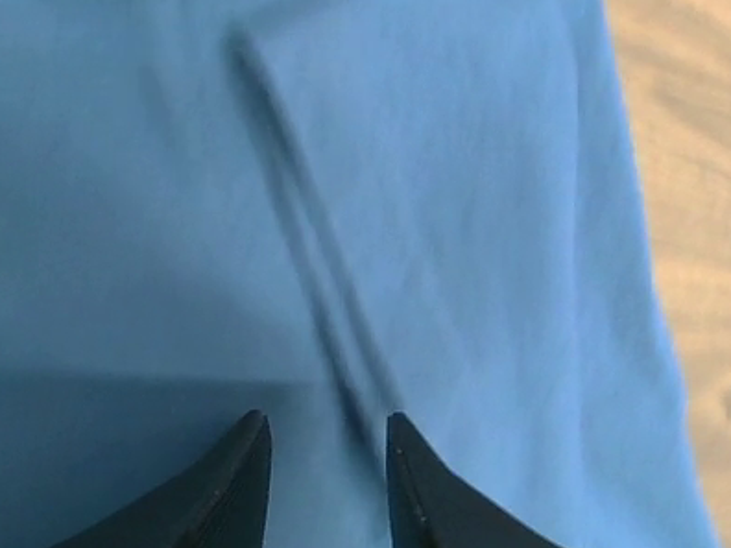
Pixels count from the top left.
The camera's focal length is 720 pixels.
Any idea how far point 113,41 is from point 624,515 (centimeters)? approx 19.8 cm
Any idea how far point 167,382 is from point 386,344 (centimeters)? approx 5.1 cm
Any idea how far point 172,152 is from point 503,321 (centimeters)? approx 9.3 cm
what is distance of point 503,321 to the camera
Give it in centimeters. Roughly 18.8 cm from the viewpoint.
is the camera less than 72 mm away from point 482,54 Nope
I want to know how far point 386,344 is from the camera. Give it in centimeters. That's 16.8 cm.
